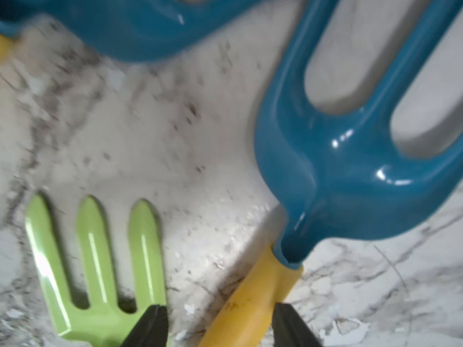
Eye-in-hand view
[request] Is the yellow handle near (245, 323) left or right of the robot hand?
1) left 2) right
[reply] 2) right
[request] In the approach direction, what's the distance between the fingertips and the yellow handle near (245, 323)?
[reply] 0.007 m.
